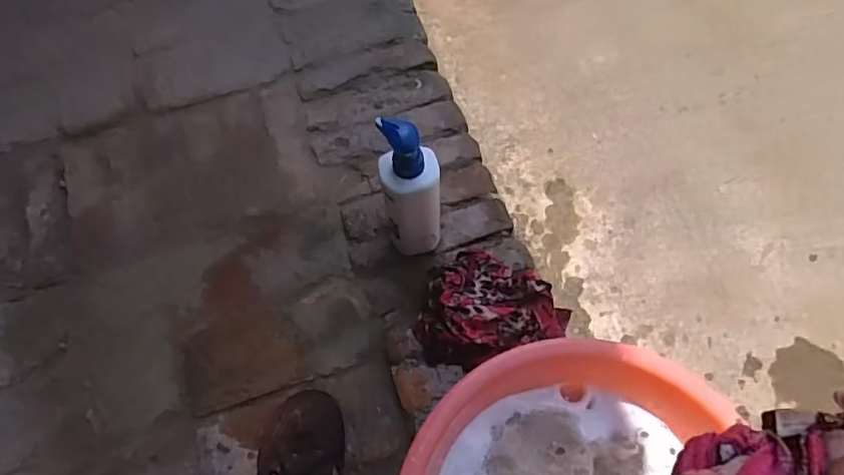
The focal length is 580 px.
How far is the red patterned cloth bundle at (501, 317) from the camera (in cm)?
72.2
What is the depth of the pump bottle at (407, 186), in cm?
69.7
